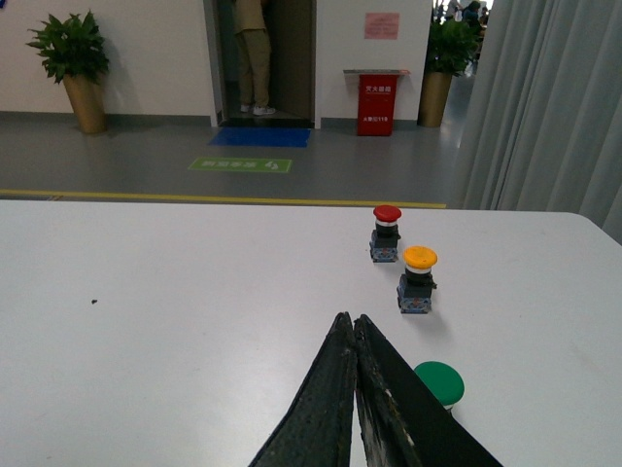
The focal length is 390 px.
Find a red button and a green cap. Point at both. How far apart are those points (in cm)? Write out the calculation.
Red button: pixel (386, 233), depth ≈ 52.4 cm
Green cap: pixel (439, 382), depth ≈ 28.5 cm
Gap across the image ≈ 11.3 cm
Depth gap = 52.4 - 28.5 = 23.9 cm
Distance = √(gap across the image² + depth gap²) = √(11.3² + 23.9²) = 26.4 cm
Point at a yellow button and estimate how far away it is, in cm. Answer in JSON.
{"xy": [421, 278], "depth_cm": 42.6}
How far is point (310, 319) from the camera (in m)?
0.446
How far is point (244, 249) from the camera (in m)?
0.576
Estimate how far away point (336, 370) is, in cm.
7.6
